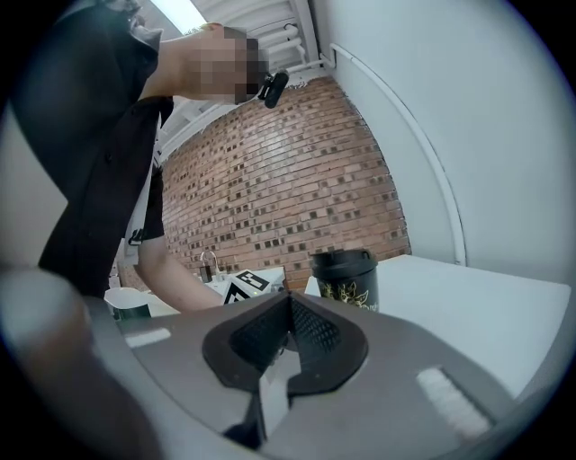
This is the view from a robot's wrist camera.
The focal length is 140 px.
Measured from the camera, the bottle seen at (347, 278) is 5.3 in away.
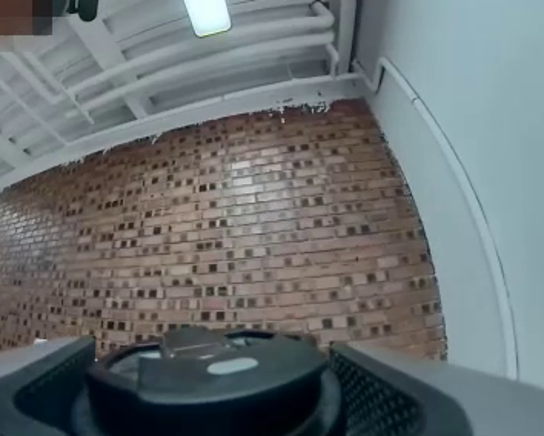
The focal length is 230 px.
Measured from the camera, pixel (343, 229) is 46.2 in away.
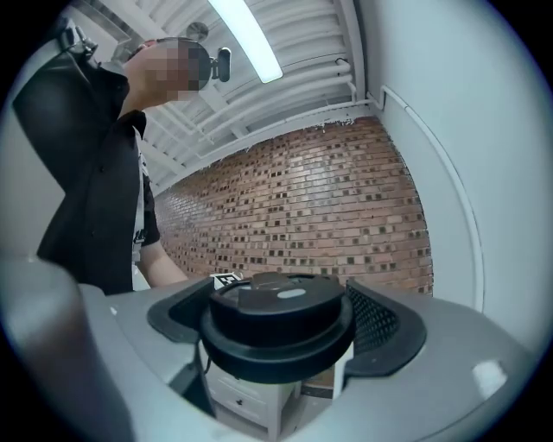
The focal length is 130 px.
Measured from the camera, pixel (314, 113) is 43.9 in away.
